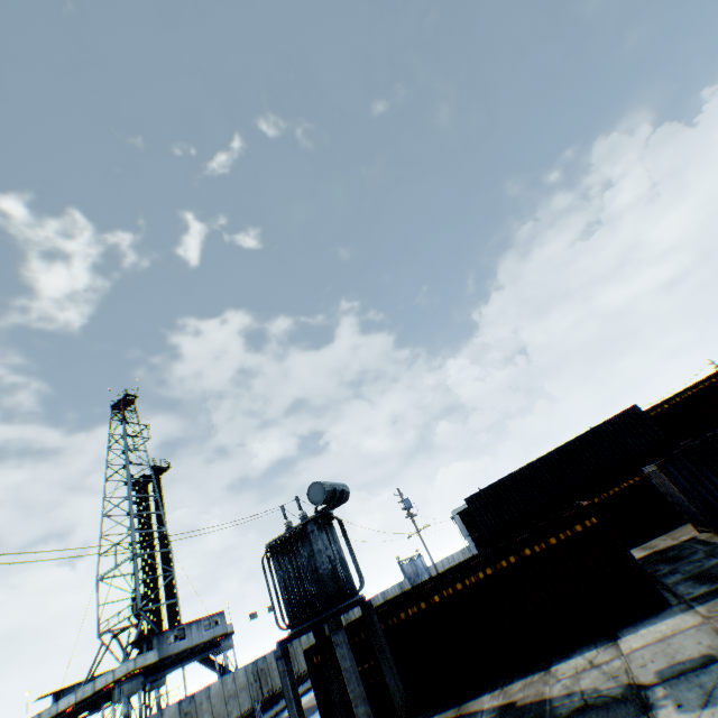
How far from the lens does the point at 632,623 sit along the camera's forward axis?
1017cm

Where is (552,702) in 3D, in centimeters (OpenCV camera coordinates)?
(446, 793, 828)

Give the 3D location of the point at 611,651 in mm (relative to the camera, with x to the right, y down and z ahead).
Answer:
(6485, 7492, 9203)

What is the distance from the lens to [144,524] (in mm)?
40875

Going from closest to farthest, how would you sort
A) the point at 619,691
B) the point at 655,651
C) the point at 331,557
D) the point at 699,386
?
the point at 619,691 → the point at 655,651 → the point at 331,557 → the point at 699,386

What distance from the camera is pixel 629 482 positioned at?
20.0 meters

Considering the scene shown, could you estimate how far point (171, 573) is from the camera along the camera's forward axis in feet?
118

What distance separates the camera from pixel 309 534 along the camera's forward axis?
1252 centimetres

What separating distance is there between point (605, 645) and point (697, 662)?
3.19m

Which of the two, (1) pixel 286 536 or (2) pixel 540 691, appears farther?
(1) pixel 286 536

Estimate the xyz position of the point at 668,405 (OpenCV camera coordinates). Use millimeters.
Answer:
(23676, 3566, 27500)

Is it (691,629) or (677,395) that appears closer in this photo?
(691,629)

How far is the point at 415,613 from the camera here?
1289 cm

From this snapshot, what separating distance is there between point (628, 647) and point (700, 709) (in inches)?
142

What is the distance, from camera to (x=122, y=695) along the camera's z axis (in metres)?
25.6

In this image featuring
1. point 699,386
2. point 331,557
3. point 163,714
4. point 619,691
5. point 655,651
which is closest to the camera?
point 619,691

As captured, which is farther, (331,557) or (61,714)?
(61,714)

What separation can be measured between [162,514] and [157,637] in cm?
1355

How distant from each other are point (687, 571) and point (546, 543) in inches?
185

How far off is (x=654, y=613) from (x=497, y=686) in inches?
195

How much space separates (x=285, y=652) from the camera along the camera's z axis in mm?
11125

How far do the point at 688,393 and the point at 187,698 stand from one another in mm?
41827

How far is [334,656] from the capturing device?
536 inches
